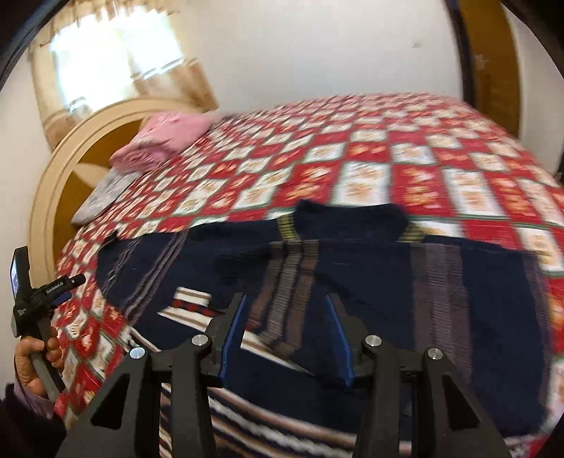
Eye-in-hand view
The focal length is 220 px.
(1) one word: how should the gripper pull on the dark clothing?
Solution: Gently
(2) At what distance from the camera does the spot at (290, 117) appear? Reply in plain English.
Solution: It's 841 millimetres away.
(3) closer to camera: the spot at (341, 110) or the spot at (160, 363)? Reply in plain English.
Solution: That's the spot at (160, 363).
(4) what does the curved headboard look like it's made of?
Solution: It looks like wood.
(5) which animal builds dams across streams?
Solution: The beaver
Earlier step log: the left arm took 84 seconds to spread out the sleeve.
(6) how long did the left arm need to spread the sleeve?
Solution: It took 84 seconds.
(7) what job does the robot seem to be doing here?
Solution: It seems to be laying out or folding a dark garment on a bed.
